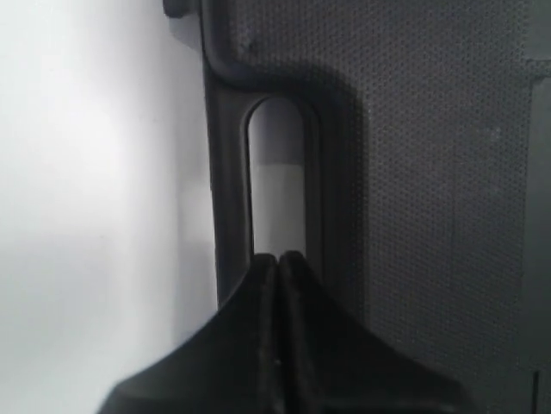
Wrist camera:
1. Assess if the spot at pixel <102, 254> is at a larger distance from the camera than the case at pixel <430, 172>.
yes
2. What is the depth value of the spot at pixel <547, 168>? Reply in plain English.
It's roughly 15.4 centimeters from the lens.
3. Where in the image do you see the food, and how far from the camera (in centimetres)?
I can't spot any food.
